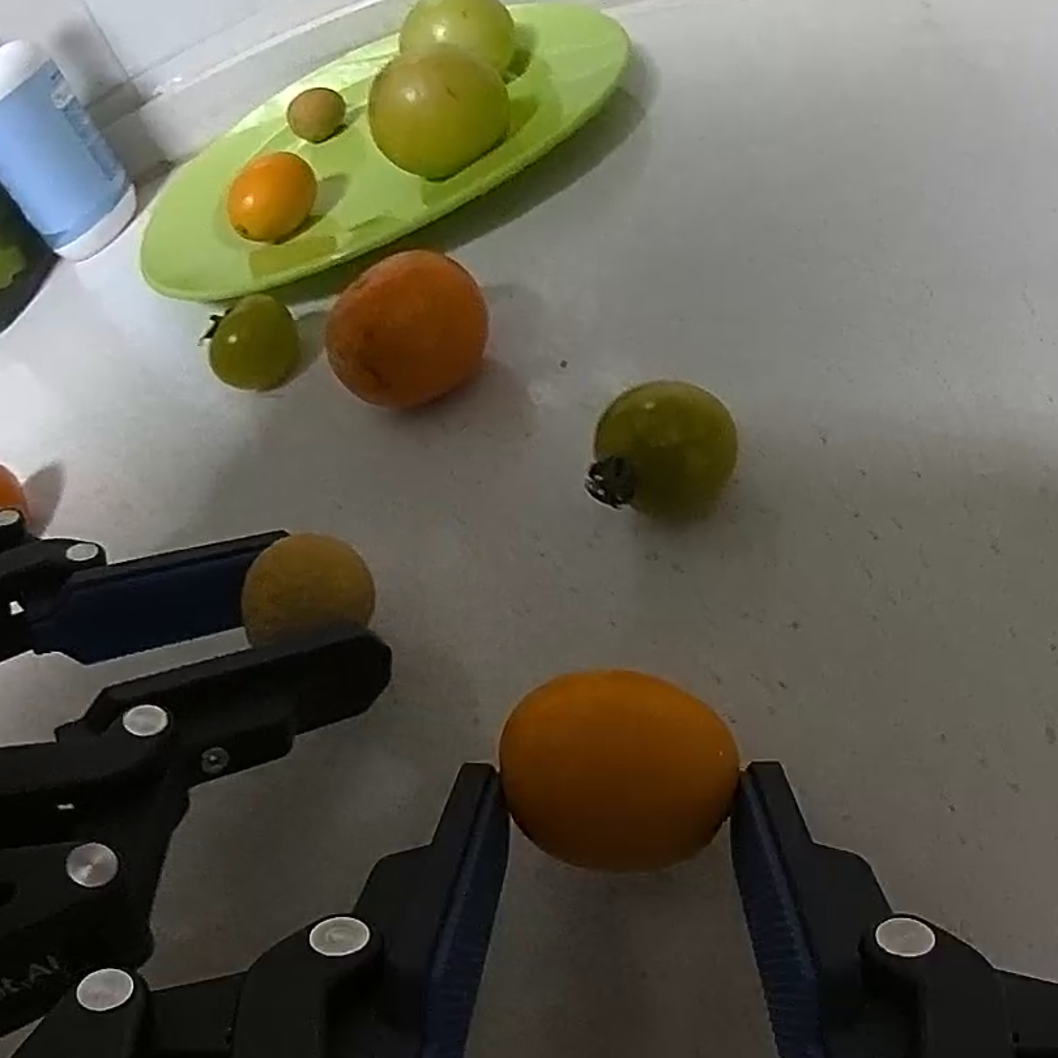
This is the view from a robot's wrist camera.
Query: If you rotated the image a half turn, which side of the small oval orange fruit at x=618, y=768 would the yellow-green fruit at x=298, y=585 be on, right or left?
Result: right
Query: If this photo were printed on clear film and viewed from the back, would the small oval orange fruit at x=618, y=768 be on the left or right of the yellow-green fruit at x=298, y=585?
Result: left
Query: In a NumPy image array indexed as img[row, col] with row 0 at the top, is the row index of the small oval orange fruit at x=618, y=768 smaller than that of the yellow-green fruit at x=298, y=585?
Result: no
